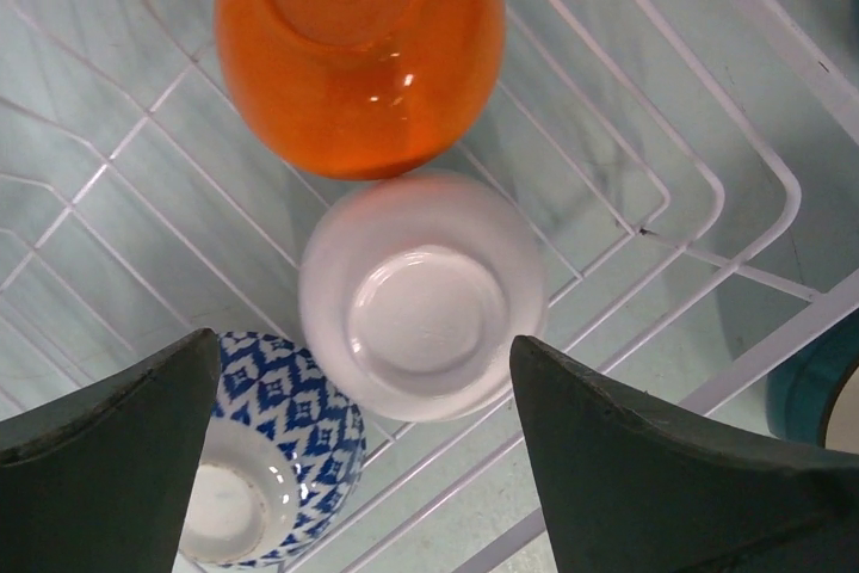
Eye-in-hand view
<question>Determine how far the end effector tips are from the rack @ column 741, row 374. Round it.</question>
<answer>11 cm</answer>
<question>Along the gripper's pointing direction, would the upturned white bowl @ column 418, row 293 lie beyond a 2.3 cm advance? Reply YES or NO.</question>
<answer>YES</answer>
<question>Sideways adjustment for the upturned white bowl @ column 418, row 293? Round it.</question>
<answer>2 cm to the right</answer>
